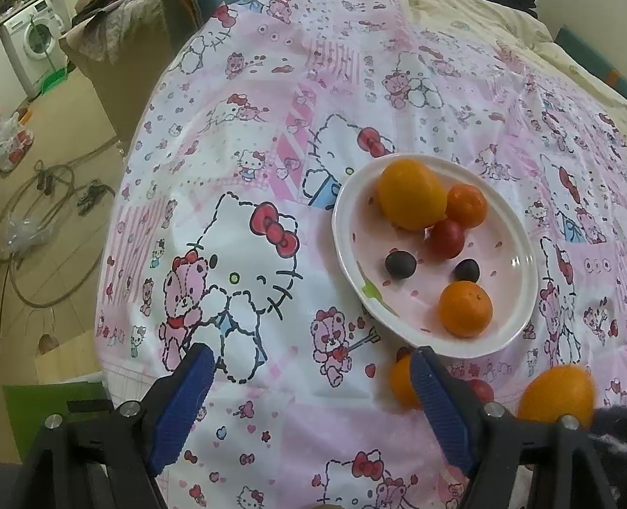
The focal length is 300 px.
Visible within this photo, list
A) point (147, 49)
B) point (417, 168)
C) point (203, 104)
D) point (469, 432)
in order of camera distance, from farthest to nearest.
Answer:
1. point (147, 49)
2. point (203, 104)
3. point (417, 168)
4. point (469, 432)

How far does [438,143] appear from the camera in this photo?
30.2cm

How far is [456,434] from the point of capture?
0.063 meters

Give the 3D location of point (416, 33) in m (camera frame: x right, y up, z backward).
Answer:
(0.228, 0.494, -0.494)

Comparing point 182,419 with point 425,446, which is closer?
point 182,419

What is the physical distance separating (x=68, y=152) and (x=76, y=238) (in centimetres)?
54.7

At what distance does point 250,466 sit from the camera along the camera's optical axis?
5.68 inches

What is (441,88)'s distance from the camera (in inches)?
14.97

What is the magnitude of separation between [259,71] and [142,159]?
0.178 m

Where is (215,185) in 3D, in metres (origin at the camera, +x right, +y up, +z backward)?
(-0.080, 0.057, -0.230)

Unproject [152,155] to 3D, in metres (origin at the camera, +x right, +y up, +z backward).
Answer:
(-0.175, 0.110, -0.277)

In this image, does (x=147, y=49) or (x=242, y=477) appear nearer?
(x=242, y=477)

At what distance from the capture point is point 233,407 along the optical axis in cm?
16.0

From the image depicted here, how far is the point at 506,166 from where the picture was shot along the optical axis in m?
0.310

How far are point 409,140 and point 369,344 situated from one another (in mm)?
229

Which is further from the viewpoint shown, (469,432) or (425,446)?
(425,446)

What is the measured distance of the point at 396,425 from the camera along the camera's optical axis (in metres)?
0.174

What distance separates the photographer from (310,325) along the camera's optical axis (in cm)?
19.6

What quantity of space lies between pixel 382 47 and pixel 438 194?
33.2 cm

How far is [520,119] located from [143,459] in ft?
1.869

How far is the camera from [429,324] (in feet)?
0.687

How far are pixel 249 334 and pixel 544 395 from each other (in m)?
0.185

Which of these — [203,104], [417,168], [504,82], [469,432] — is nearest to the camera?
[469,432]
